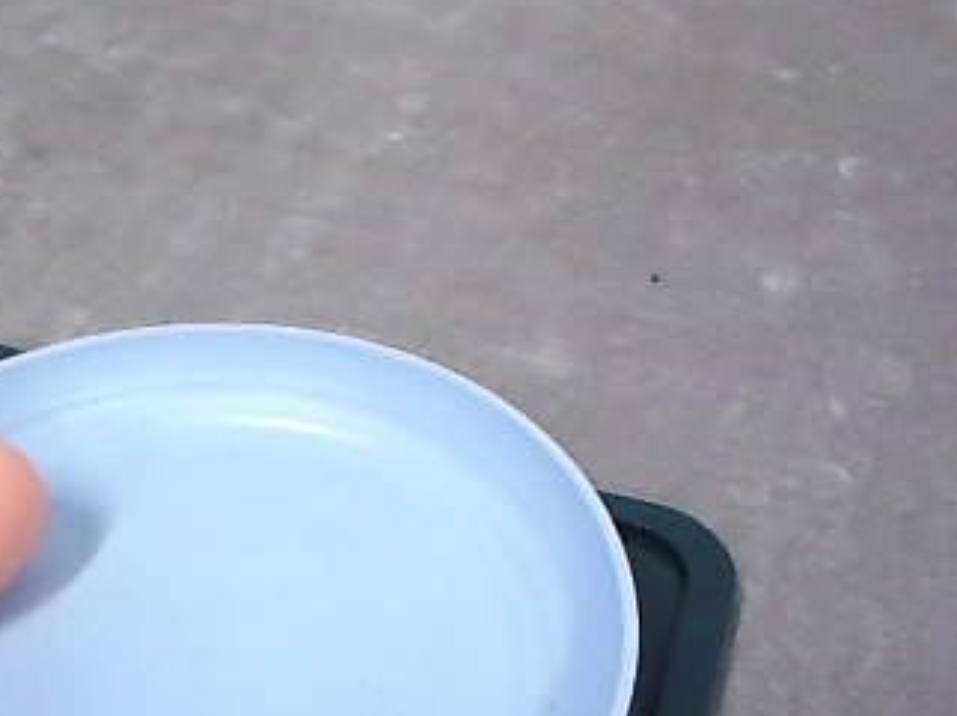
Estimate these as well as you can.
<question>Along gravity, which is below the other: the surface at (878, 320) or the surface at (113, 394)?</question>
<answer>Of the surface at (878, 320) and the surface at (113, 394), the surface at (878, 320) is lower.</answer>
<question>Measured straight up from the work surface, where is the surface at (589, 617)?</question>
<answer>Measured up from the work surface, the surface at (589, 617) is at 2.5 centimetres.</answer>
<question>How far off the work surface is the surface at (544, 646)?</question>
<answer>Measured up from the work surface, the surface at (544, 646) is at 1.5 centimetres.</answer>
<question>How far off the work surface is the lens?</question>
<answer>The lens's height over the work surface is 25.6 centimetres.</answer>
